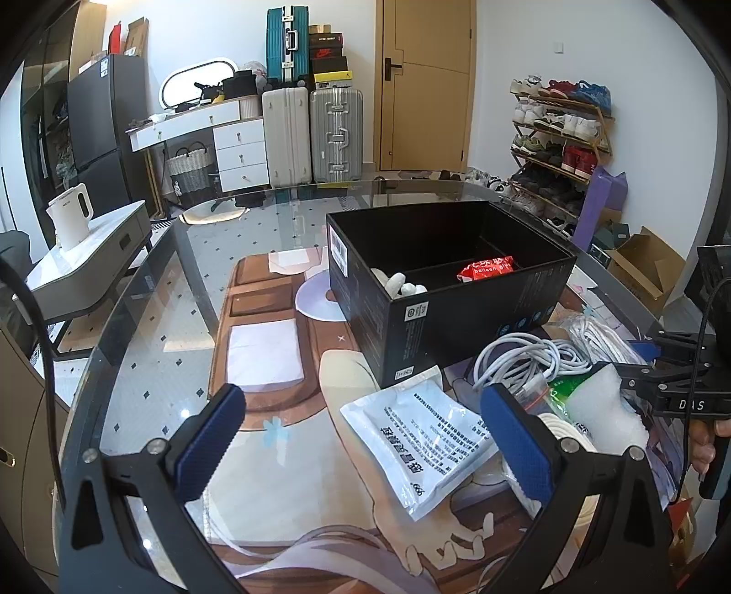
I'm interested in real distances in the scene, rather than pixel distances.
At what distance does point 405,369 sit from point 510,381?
2.81 inches

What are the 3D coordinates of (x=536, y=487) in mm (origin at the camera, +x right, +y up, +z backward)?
(49, -52, -56)

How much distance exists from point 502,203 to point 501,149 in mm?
1895

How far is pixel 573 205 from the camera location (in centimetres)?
116.7

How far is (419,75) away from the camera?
1734mm

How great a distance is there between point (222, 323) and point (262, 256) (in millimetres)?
111

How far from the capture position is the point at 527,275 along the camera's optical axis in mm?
159

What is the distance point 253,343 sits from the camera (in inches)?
7.98

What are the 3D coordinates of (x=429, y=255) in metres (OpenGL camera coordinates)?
(0.064, 0.048, -0.270)

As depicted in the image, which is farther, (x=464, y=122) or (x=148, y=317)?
(x=464, y=122)

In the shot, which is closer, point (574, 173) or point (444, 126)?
point (574, 173)

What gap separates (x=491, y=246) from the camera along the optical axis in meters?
0.268

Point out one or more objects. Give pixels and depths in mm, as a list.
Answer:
- white printed pouch (421, 443): 133 mm
- red packet (487, 268): 231 mm

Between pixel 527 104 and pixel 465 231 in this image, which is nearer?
pixel 465 231

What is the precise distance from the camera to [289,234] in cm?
35.8

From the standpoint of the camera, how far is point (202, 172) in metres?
1.554

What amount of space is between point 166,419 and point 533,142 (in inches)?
78.88

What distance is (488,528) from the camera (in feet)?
0.333
